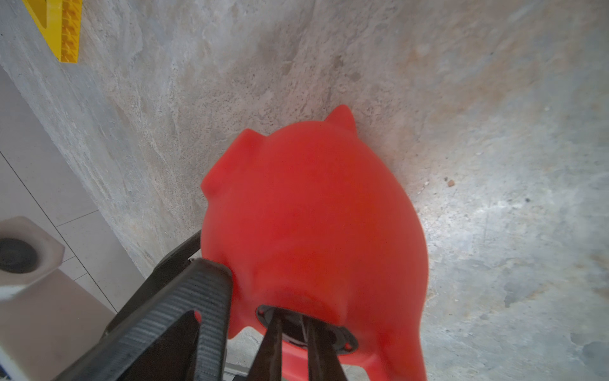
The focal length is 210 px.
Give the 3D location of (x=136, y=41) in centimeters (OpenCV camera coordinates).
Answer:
(-14.3, -13.5, 19.3)

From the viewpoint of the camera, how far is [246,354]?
35.7 centimetres

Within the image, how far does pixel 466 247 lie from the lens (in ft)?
0.455

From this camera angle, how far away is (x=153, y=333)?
7.6cm

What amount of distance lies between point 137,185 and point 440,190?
1.137 ft

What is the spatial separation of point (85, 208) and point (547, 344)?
678 millimetres

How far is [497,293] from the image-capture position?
0.141 m

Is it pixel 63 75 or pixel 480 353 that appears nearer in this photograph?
pixel 480 353

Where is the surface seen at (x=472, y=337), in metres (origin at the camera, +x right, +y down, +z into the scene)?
(0.135, 0.095, 0.161)

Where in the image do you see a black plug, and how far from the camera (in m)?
(332,335), 0.078 m

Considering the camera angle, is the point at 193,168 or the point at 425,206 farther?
the point at 193,168

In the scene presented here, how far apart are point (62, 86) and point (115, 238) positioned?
0.305m

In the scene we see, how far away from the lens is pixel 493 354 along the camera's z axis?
6.28 inches

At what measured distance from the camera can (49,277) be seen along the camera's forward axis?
0.134m

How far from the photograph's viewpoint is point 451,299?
0.157 m

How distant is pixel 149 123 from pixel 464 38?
10.63 inches

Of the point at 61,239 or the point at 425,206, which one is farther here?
the point at 61,239

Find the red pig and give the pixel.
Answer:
(313,214)

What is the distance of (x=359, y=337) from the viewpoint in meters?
0.081
